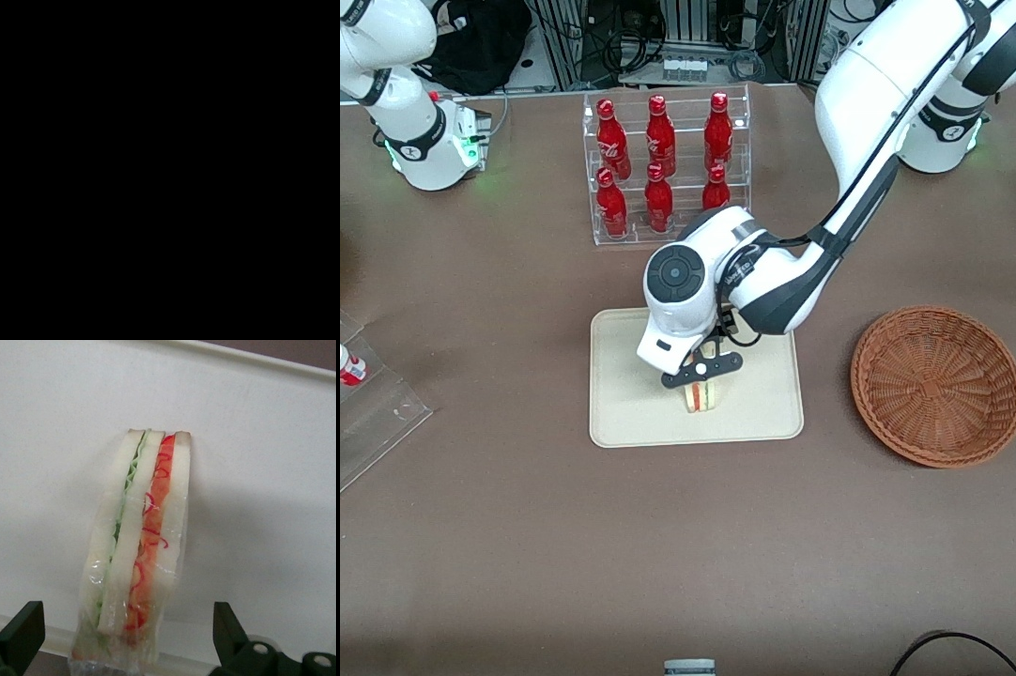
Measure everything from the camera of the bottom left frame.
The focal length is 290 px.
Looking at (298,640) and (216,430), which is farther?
(298,640)

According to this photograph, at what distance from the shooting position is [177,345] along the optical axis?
0.642 feet

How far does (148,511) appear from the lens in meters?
0.156

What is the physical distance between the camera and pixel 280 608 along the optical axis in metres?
0.244

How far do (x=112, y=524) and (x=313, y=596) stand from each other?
0.604ft

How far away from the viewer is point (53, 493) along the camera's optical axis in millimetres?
224

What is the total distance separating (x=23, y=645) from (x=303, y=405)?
220 mm

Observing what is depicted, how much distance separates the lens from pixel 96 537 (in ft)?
0.485

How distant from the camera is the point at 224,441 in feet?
0.691

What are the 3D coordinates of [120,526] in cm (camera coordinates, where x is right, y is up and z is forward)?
(-2.5, -1.0, 15.0)

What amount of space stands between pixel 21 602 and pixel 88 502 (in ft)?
0.382

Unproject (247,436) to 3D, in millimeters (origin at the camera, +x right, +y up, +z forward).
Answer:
(56, 51, 209)

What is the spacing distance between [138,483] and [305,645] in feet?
0.687

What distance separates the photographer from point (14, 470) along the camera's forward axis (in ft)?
0.721

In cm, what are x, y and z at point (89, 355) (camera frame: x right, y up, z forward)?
(-5.5, 10.6, 19.8)

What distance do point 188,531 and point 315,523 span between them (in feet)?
0.316

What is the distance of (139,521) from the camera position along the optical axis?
0.500ft

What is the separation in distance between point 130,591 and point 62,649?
169mm

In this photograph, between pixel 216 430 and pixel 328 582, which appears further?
pixel 328 582

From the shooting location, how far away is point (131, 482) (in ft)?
0.545

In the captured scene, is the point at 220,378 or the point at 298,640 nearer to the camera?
the point at 220,378
